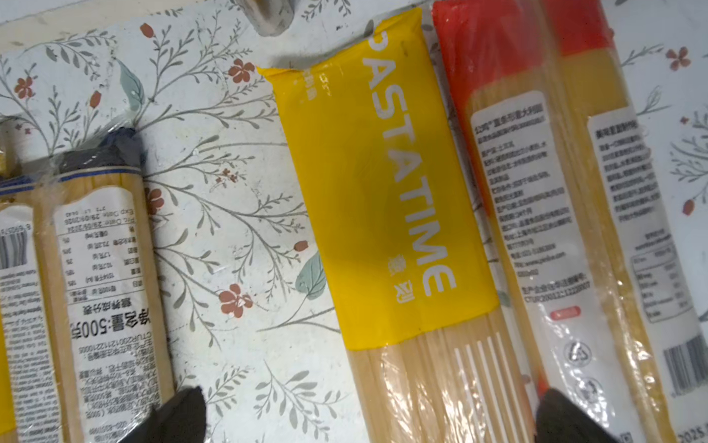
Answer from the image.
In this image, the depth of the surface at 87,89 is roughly 21 centimetres.
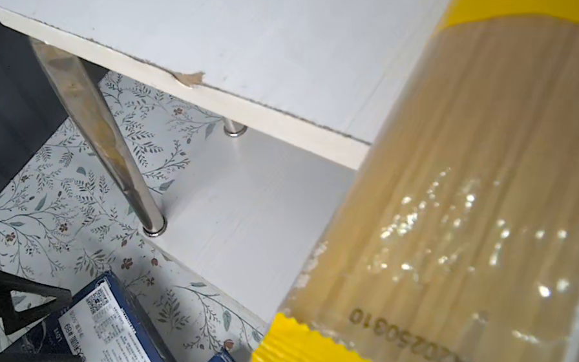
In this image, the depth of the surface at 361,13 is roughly 21 centimetres.
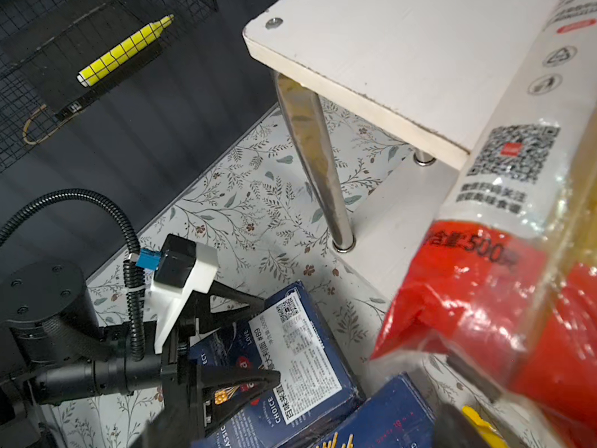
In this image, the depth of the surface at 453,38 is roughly 20 centimetres.
